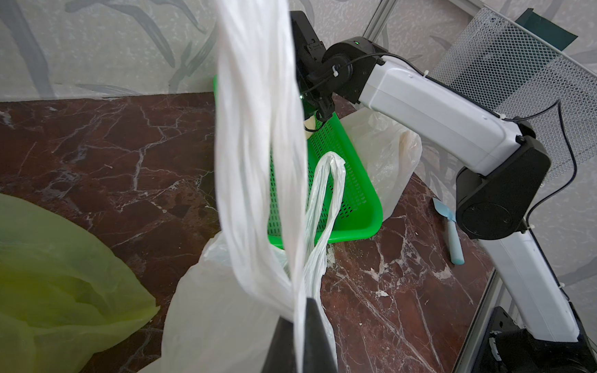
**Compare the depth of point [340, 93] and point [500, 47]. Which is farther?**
Point [500, 47]

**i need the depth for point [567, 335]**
33.1 cm

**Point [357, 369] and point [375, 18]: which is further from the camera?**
Point [375, 18]

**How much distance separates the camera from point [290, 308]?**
8.3 cm

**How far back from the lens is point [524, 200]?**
26.0 cm

